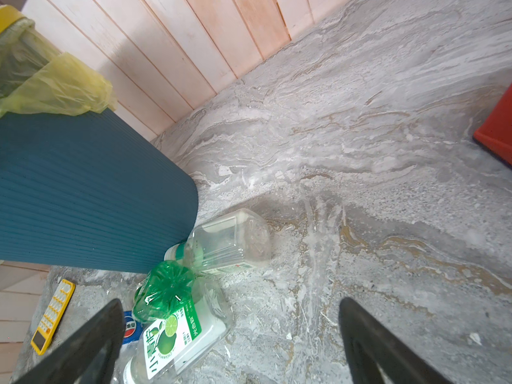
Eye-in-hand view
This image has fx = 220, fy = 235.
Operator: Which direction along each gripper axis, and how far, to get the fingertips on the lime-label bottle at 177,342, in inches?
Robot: 2.3 inches left, 7.0 inches down and 3.5 inches forward
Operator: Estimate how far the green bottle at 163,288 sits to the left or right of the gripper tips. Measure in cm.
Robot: 7.2 centimetres left
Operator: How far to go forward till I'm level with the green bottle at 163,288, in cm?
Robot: 10.7 centimetres
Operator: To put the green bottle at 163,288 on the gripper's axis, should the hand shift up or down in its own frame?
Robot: down
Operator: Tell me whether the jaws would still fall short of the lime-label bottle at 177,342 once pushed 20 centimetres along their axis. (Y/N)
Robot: N
